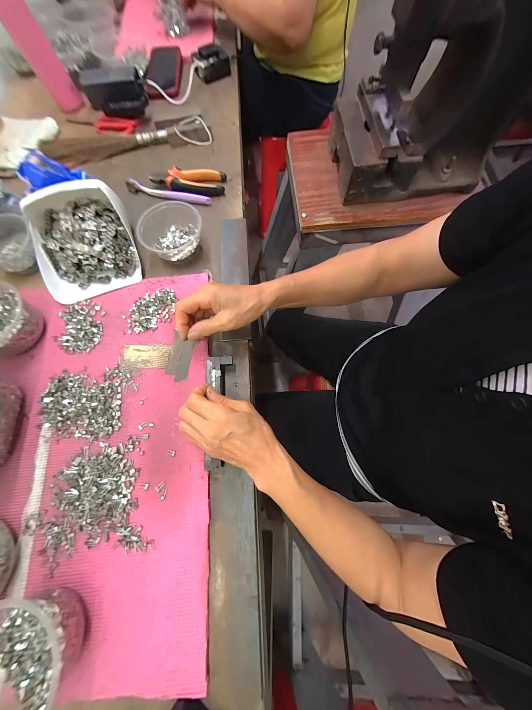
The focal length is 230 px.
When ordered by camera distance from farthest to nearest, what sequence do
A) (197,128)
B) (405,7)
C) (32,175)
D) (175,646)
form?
(197,128)
(32,175)
(405,7)
(175,646)

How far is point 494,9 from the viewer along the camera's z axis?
0.939ft

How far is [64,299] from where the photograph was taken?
15.13 inches

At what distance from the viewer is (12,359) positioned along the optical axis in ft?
1.16

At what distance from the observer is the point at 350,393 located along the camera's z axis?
44.5cm

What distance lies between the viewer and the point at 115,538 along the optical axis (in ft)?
0.93

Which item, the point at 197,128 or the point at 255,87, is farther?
the point at 255,87

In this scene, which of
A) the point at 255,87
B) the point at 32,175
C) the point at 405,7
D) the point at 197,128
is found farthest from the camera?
the point at 255,87

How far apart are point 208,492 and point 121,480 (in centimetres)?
11.5

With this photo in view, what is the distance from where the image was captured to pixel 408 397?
0.910ft

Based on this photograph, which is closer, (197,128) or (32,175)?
(32,175)

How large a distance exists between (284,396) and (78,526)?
43.0 centimetres

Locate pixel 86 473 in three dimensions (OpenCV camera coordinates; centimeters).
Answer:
(-24.0, 15.7, 30.5)

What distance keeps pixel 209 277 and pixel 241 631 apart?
48.2 cm

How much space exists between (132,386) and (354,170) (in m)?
0.54

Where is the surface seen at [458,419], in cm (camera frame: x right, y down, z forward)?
(17.4, 5.8, 20.7)

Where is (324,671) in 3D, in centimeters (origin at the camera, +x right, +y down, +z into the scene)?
(16.5, 89.4, 64.9)

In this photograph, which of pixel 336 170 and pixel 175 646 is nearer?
pixel 175 646

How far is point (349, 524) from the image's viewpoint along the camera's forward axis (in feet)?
0.84

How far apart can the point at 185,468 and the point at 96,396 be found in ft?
0.56

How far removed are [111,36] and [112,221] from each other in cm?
60.5

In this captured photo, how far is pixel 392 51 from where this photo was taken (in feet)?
1.13

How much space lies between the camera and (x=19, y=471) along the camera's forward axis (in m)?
0.31
